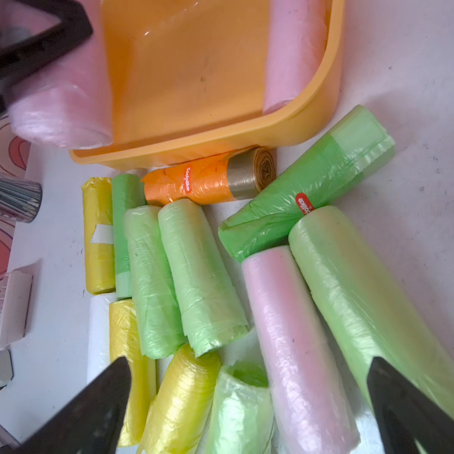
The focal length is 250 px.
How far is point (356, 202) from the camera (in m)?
0.21
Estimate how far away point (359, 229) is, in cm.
20.9
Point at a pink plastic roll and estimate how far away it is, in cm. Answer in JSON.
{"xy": [314, 418], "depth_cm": 16.2}
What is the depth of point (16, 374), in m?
0.46
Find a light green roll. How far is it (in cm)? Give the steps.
Location: (375, 322)
Opposite edges: (347, 363), (417, 312)
Size in pixels = sqrt((417 - 347)^2 + (363 - 312)^2) = 87 px
Actual size: about 5.3 cm
Depth = focal length * actual size / size in pixels = 250 * 5.3 / 87 = 15.2 cm
